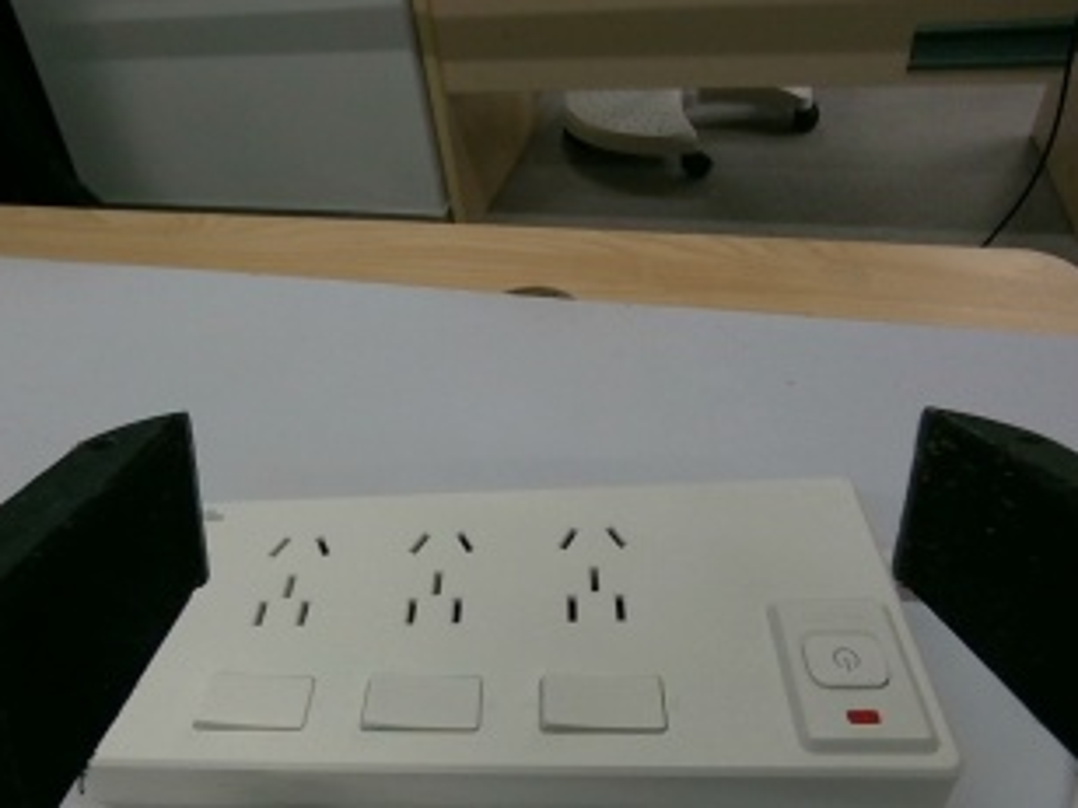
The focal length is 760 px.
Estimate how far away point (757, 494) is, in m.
0.22
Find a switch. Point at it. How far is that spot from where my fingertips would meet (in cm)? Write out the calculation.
Where the fingertips would meet: at (541, 432), depth ≈ 11.2 cm
Switch: at (589, 704), depth ≈ 18.1 cm
Forward = object depth − fingertip depth = 18.1 − 11.2 = 6.9 cm
Right of the fingertips ≈ 1.7 cm
Down from the fingertips ≈ 6.9 cm
Total distance = √(forward² + right² + down²) = √(6.9² + 1.7² + 6.9²) = 9.9 cm
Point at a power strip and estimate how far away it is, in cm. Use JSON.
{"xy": [614, 645], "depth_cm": 19.3}
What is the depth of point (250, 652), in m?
0.21
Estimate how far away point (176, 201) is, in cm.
162.7
